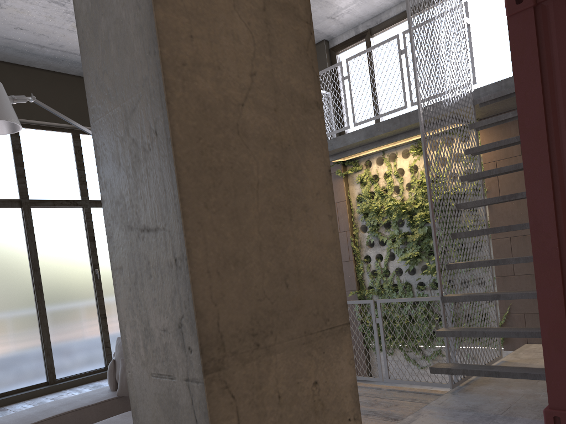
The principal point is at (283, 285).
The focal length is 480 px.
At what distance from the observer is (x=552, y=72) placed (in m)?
3.10

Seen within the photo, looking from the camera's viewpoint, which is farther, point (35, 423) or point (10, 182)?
point (10, 182)

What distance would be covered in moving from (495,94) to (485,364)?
115 inches

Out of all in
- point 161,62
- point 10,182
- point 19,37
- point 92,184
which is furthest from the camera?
point 92,184

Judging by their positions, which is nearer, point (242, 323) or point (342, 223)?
point (242, 323)

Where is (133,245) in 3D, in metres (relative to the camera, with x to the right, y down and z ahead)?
(-0.35, -0.09, 1.14)

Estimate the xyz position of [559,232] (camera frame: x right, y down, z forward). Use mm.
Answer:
(1812, -343, 3182)

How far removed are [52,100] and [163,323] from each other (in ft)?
26.8

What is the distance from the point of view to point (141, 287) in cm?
114

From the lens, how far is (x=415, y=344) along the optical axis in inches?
290

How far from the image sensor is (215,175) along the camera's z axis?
3.51 ft

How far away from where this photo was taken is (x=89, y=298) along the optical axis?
827cm

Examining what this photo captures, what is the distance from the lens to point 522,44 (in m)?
3.18

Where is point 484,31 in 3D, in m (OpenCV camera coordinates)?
(2.66, -3.35, 6.40)

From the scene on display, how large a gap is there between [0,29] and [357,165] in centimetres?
543

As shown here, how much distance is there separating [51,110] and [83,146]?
395 cm

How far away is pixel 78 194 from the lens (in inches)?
325

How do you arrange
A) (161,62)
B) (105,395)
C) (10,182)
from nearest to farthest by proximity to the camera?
(161,62)
(105,395)
(10,182)

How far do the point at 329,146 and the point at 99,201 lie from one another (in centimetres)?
416

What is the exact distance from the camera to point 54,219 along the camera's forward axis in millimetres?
7933

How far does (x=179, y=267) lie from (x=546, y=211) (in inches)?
116

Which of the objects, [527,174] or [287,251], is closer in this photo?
[287,251]

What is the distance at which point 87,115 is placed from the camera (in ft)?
27.0
